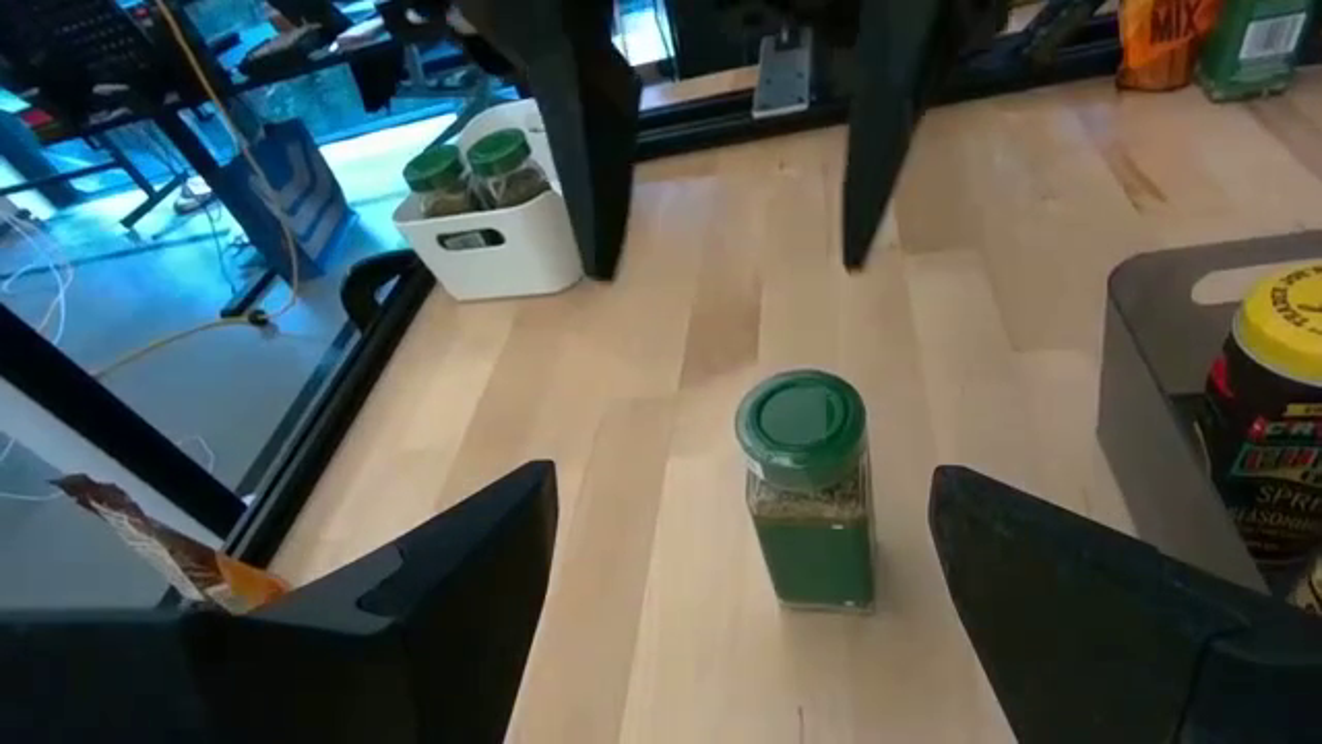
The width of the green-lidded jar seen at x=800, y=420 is 1.7 inches.
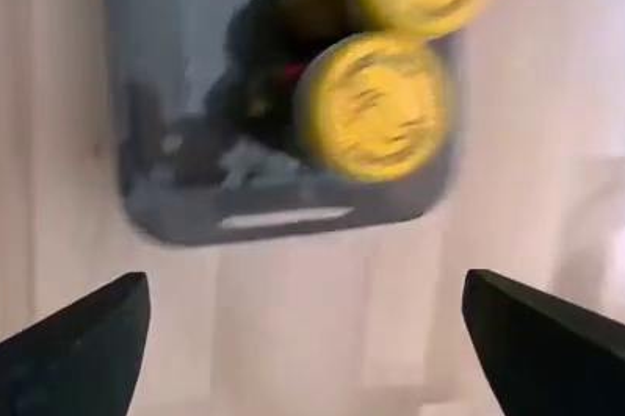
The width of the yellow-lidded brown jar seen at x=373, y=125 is 2.0 inches.
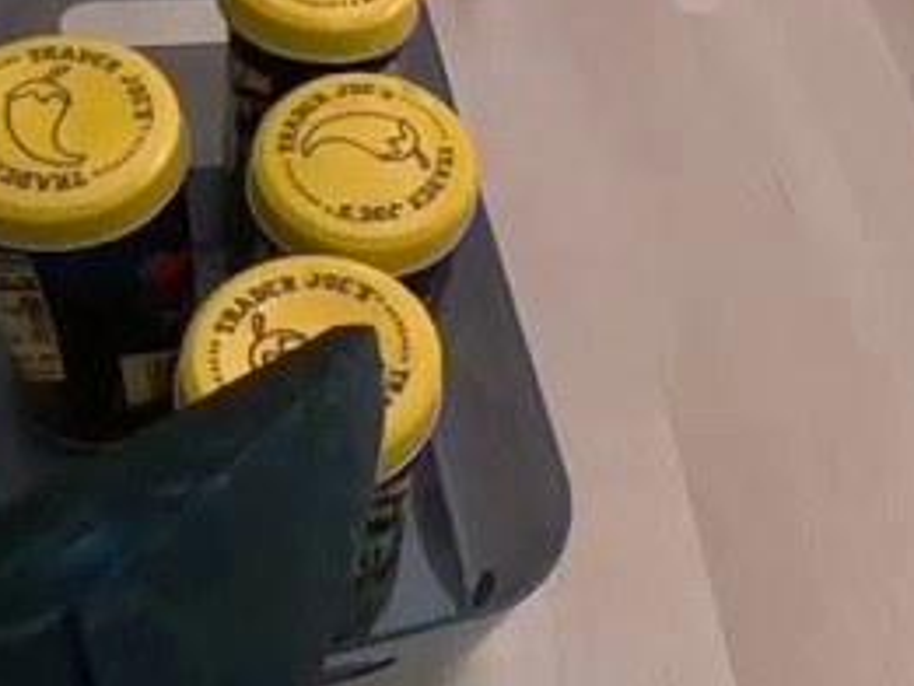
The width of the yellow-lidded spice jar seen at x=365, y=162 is 1.9 inches.
